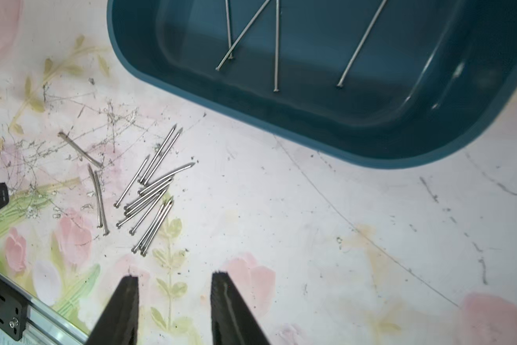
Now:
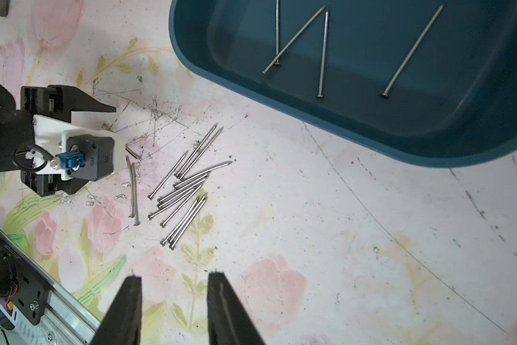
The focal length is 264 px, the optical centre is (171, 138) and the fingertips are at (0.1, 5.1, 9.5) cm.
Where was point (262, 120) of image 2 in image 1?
[220, 118]
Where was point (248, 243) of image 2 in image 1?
[217, 243]
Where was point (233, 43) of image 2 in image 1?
[184, 39]
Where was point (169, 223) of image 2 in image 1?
[138, 229]
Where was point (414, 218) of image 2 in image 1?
[373, 207]
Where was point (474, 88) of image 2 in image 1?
[426, 73]
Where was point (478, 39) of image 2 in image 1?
[429, 21]
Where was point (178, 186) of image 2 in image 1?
[143, 192]
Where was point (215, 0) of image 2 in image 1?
out of view
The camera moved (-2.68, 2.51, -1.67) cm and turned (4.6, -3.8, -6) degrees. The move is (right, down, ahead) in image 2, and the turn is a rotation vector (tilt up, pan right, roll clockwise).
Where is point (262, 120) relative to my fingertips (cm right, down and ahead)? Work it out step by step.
Match in image 1: (220, 118)
Lens distortion: small
Without the rotation = (220, 118) rotated by (-4.6, 3.8, 6) degrees = (239, 145)
Parallax in y = 145 - 120 = 25 px
Pixels from centre = 145 - 138 = 7 px
Depth = (focal length * move down - pixels from centre * move ahead) / parallax = (264 * 2.51 - 7 * (-1.67)) / 25 = (662.64 - (-11.69)) / 25 = 674.33 / 25 = 27.0 cm
Right of the camera = (x - centre x) * depth / focal length = (262 - 171) * 27.0 / 264 = 9.3 cm
Down from the camera = (y - centre y) * depth / focal length = (120 - 138) * 27.0 / 264 = -1.8 cm
Offset = (right, down, depth) - fingertips = (9.3, -1.8, 27.0) - (0.1, 5.1, 9.5) = (9.2, -6.9, 17.5) cm
Between the fingers? no
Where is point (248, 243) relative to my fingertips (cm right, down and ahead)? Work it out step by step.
Match in image 1: (217, 243)
Lens distortion: small
Without the rotation = (217, 243) rotated by (-4.6, 3.8, 6) degrees = (224, 275)
Parallax in y = 275 - 243 = 32 px
Pixels from centre = 275 - 138 = 137 px
Depth = (focal length * move down - pixels from centre * move ahead) / parallax = (264 * 2.51 - 137 * (-1.67)) / 32 = (662.64 - (-228.79)) / 32 = 891.43 / 32 = 27.9 cm
Right of the camera ~ 8.1 cm
Down from the camera ~ 10.4 cm
Offset = (right, down, depth) - fingertips = (8.1, 10.4, 27.9) - (0.1, 5.1, 9.5) = (8.0, 5.3, 18.4) cm
Between the fingers? no
